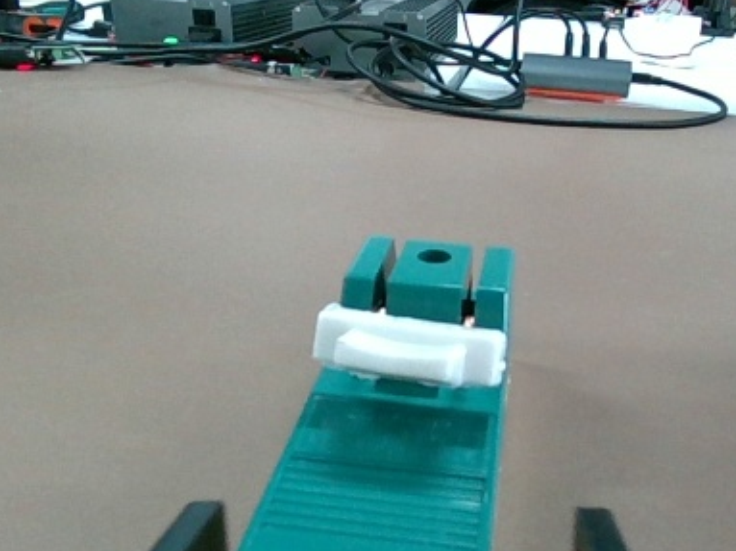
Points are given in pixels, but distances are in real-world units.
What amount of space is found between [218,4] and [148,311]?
0.504 metres

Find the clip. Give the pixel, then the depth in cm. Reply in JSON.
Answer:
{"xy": [396, 346], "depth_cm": 14.7}

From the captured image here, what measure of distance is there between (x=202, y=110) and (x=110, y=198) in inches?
7.09

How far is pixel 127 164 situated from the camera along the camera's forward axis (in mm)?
425

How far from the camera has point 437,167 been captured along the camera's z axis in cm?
42.5

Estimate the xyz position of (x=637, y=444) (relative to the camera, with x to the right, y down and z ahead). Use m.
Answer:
(0.074, 0.047, 0.197)

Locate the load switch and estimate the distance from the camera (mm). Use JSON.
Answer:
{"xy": [385, 482], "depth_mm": 143}

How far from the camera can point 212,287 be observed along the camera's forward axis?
11.32 inches

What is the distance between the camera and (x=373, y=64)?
2.045 ft

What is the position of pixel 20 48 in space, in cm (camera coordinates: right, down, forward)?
(-28.4, -18.7, 65.3)

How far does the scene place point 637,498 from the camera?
17.8 centimetres

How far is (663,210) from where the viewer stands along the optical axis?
0.365m

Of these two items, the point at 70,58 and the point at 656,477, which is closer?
the point at 656,477

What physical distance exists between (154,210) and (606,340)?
219 mm

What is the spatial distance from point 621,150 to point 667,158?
29 millimetres

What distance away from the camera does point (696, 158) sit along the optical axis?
1.466 ft

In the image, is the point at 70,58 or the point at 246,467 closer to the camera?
the point at 246,467

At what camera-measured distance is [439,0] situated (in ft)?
2.523

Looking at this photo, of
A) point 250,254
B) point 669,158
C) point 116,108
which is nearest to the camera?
point 250,254
